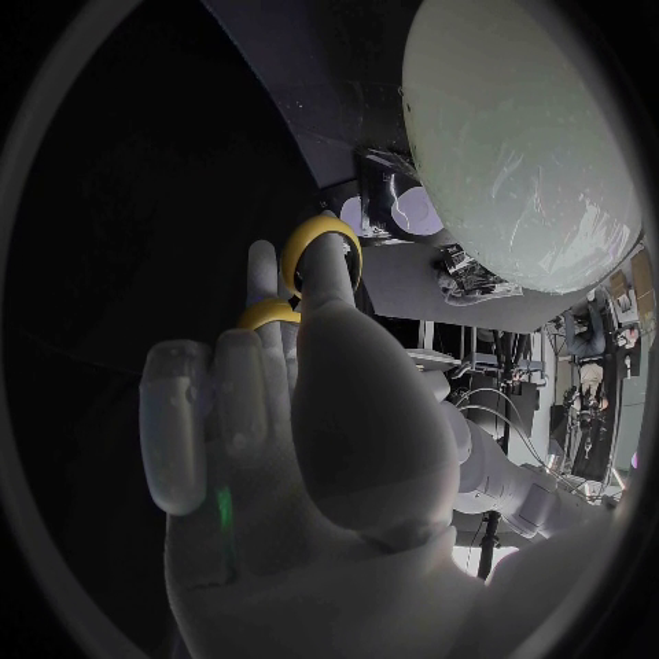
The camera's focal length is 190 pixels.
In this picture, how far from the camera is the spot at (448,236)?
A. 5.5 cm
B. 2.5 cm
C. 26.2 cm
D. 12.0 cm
C. 26.2 cm
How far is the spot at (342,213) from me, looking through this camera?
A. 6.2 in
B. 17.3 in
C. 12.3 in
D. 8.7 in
C. 12.3 in
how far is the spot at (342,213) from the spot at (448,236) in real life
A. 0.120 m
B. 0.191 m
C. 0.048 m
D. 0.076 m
B. 0.191 m
